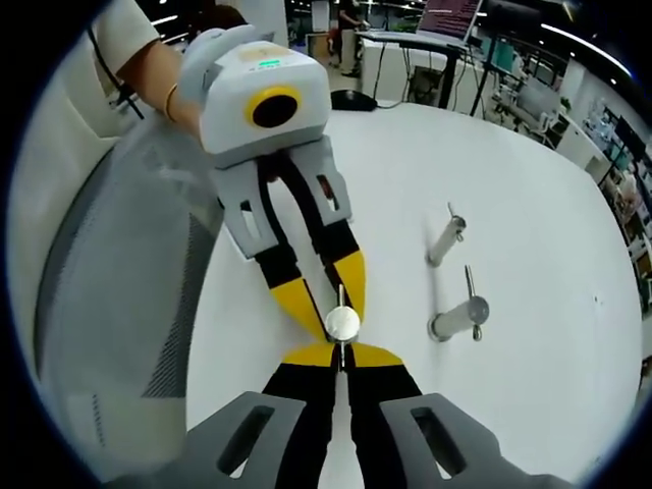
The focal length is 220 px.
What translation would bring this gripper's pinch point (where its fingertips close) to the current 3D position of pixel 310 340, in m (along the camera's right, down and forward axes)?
(-0.026, 0.014, 0.041)

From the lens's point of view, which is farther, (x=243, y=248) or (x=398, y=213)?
(x=398, y=213)

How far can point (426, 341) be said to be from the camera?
0.161 m

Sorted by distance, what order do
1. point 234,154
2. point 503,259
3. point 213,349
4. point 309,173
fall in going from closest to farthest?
point 234,154, point 309,173, point 213,349, point 503,259

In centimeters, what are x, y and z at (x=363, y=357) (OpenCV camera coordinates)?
(1.2, 5.1, 9.2)

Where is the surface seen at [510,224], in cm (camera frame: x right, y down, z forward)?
(23.6, -3.3, 22.2)

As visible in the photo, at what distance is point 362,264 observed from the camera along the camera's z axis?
0.443 feet

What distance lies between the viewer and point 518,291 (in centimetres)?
17.6

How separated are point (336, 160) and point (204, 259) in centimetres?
21.8

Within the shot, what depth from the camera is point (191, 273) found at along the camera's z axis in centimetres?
21.6

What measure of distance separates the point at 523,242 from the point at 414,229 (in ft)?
0.543

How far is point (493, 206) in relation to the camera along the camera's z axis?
0.237 meters

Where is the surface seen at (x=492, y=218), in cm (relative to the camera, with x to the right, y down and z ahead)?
(20.3, -4.0, 22.7)

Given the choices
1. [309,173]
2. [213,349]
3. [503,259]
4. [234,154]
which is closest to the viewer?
[234,154]

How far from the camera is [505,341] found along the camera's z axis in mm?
151

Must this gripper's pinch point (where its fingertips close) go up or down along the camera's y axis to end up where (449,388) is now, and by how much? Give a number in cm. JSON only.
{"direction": "down", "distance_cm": 5.8}

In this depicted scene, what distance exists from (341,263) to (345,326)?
3.8cm

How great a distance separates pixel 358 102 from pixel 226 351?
0.453m

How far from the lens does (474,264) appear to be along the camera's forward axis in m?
0.196

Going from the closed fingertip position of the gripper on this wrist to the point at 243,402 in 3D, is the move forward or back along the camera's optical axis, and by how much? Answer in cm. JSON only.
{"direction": "back", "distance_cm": 7.6}

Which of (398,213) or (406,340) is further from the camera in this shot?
(398,213)

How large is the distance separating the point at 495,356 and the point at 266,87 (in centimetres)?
26.1

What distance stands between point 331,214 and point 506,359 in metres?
0.215

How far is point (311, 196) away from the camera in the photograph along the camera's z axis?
133 mm

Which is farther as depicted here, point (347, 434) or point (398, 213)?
point (398, 213)

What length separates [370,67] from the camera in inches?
53.38

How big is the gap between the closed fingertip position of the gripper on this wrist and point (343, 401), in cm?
6.0
